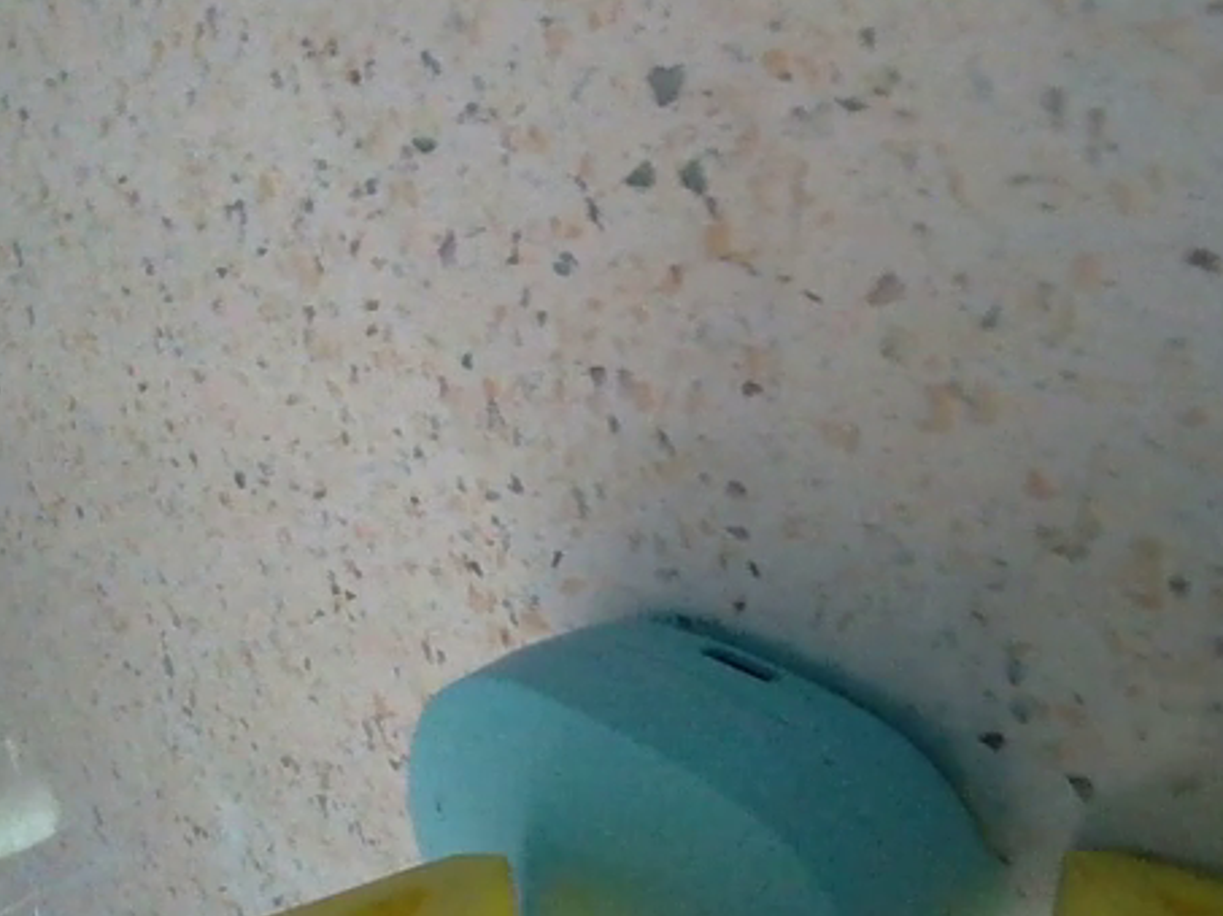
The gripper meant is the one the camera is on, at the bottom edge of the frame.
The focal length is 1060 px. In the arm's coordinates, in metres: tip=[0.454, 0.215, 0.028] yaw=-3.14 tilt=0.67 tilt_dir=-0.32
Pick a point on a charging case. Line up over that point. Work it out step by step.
Charging case: at (714, 860)
Spot straight below the gripper: (786, 909)
Gap right in the picture ≈ 0.000 m
Gap up in the picture ≈ 0.010 m
Picture right, in the arm's axes = (cos(yaw), sin(yaw)) = (cos(-3.14), sin(-3.14)) = (-1.000, -0.002)
Picture up, in the arm's axes = (-sin(yaw), cos(yaw)) = (0.002, -1.000)
Move = gap right × picture right + gap up × picture up = 0.000 × (-1.000, -0.002) + 0.010 × (0.002, -1.000) = (0.000, -0.010) m
Goal = tip + move = (0.454, 0.215) + (0.000, -0.010) = (0.454, 0.205) m
Length of the move = √(0.000² + (-0.010)²) = 0.010 m
Already lined up (within 0.02 m)? 0.010 < 0.02, so yes
